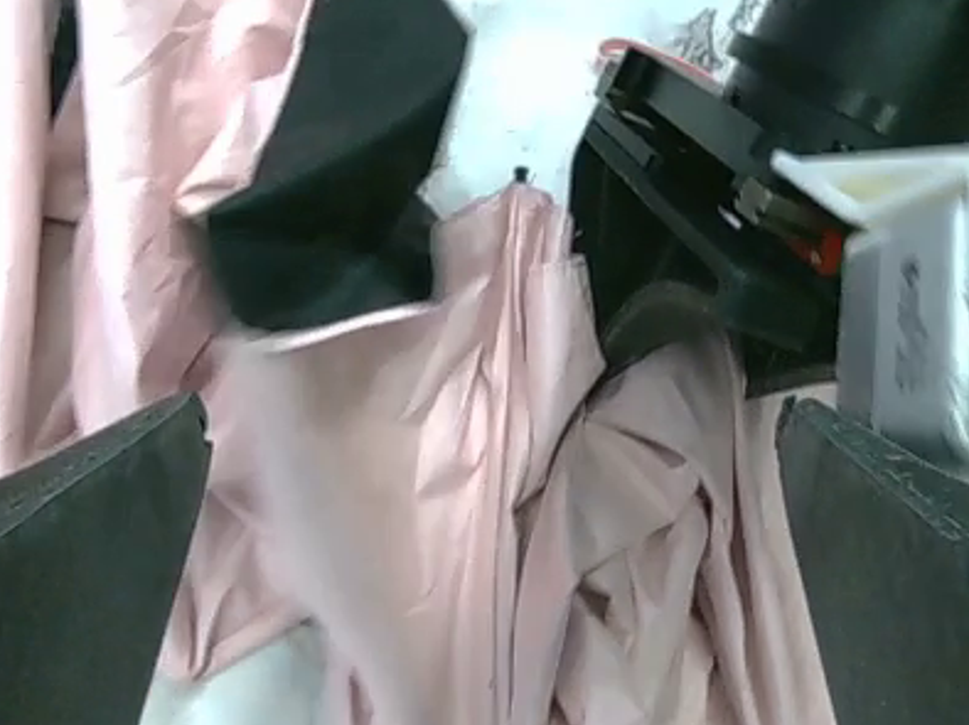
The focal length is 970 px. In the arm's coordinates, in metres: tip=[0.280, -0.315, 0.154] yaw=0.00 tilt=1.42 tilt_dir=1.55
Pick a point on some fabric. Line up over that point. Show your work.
Fabric: at (534, 544)
Going straight down, the gripper lands at: (453, 563)
Offset right in the picture ~ 0.018 m
Offset up in the picture ~ 0.006 m
Picture right, in the arm's axes = (cos(yaw), sin(yaw)) = (cos(0.00), sin(0.00)) = (1.000, 0.000)
Picture up, in the arm's axes = (-sin(yaw), cos(yaw)) = (0.000, 1.000)
Move = offset right * picture right + offset up * picture up = 0.018 * (1.000, 0.000) + 0.006 * (0.000, 1.000) = (0.018, 0.006) m
Goal = tip + move = (0.280, -0.315) + (0.018, 0.006) = (0.298, -0.309) m
Distance to move = sqrt(0.018**2 + 0.006**2) = 0.019 m
Lined up already (within 0.02 m)? 0.019 < 0.02, so yes
